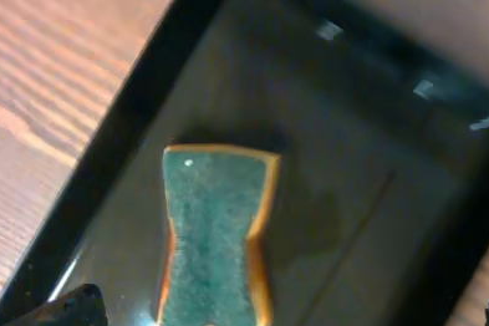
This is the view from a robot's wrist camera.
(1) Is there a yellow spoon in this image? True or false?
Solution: false
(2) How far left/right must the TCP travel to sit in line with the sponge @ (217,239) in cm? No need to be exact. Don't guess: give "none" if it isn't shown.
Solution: Estimate: 4 centimetres left.
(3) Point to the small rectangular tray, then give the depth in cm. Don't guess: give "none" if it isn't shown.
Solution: (418,189), 23 centimetres
